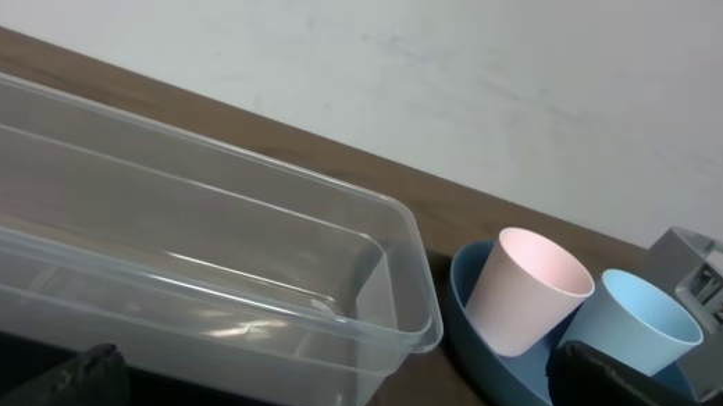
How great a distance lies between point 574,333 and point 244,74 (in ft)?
1.53

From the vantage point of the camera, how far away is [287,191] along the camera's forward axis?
0.997ft

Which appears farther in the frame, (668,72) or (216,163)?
(668,72)

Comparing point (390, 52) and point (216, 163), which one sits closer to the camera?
point (216, 163)

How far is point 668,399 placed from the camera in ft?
0.23

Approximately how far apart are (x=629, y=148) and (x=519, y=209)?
0.17 meters

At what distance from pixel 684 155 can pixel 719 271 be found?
255mm

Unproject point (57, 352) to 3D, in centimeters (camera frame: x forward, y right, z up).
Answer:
(19.9, -14.1, -6.9)

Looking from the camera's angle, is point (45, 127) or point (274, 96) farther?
point (274, 96)

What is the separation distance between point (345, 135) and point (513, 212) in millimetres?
258

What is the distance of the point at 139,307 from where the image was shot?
0.627 ft

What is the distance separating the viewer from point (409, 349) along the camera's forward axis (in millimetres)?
208

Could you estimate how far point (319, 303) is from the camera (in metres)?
0.34

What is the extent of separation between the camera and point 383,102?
23.48 inches

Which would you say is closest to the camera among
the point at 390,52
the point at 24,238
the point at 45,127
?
the point at 24,238

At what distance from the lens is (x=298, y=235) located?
0.32 metres

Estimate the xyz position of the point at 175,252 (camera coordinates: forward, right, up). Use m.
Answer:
(0.323, -0.136, -0.036)

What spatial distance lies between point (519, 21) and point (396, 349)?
18.85 inches

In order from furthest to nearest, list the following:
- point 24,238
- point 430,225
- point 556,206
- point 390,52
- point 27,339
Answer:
point 556,206 > point 390,52 > point 430,225 > point 27,339 > point 24,238

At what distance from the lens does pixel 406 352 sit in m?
0.21

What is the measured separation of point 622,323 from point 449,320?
4.76 inches

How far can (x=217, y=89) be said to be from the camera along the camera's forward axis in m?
0.58

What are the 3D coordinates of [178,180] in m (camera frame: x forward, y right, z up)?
(0.297, -0.123, 0.015)
